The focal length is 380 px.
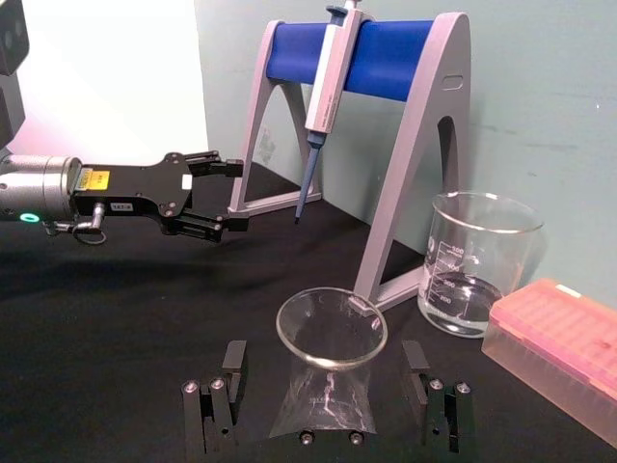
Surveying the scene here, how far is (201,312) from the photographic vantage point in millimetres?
383

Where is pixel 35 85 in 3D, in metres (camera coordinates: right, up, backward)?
(-0.613, 0.331, -0.851)

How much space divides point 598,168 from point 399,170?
16.5 centimetres

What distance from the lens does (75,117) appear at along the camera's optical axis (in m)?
0.92

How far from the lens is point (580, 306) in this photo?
323 millimetres

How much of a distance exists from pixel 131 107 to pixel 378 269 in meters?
0.87

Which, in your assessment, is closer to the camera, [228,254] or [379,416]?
[379,416]

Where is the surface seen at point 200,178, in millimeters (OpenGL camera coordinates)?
(-209, 104, -747)

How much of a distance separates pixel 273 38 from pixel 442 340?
42.4 cm

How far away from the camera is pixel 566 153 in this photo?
33.5 centimetres

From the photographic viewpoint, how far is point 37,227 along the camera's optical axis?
54.1 cm

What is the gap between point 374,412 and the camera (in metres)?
0.29

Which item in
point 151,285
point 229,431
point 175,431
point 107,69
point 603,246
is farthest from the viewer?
point 107,69

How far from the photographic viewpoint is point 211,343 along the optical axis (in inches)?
13.58

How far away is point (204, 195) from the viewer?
66.8cm

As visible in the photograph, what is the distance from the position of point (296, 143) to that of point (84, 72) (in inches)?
22.62

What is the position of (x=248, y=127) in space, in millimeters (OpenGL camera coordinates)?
(-83, 150, -546)

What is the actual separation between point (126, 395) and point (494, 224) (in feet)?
1.19

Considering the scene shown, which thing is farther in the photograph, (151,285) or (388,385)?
(151,285)

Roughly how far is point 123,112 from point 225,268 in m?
0.71

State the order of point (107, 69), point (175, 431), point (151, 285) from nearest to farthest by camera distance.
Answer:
point (175, 431), point (151, 285), point (107, 69)

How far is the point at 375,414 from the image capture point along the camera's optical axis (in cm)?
28.6

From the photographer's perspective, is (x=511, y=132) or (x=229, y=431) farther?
(x=511, y=132)
